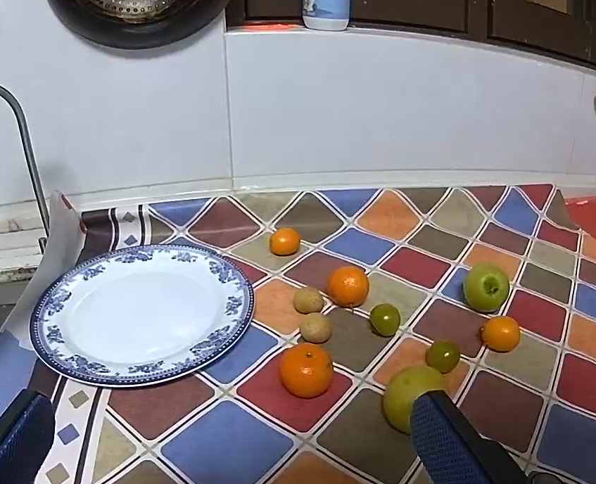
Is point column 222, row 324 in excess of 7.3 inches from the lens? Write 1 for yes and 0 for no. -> 1
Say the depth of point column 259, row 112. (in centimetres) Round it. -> Approx. 52 centimetres.
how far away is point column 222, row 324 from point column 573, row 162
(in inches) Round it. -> Approx. 26 inches.
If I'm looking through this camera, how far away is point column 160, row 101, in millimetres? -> Approx. 483 millimetres.
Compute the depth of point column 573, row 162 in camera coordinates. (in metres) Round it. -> Approx. 0.66 metres.
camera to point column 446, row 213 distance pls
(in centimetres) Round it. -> Approx. 59 centimetres.
